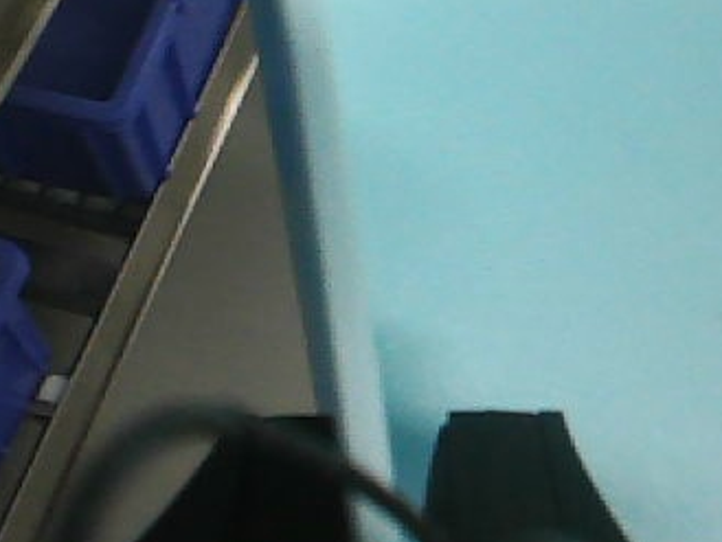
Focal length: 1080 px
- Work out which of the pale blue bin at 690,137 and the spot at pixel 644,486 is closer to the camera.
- The spot at pixel 644,486
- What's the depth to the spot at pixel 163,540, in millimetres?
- 89 mm
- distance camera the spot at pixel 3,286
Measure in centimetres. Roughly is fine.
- 76 cm
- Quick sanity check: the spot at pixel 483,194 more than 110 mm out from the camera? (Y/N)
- Y
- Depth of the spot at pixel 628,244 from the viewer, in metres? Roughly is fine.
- 0.19 m
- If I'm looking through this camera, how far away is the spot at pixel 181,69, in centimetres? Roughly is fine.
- 85 cm
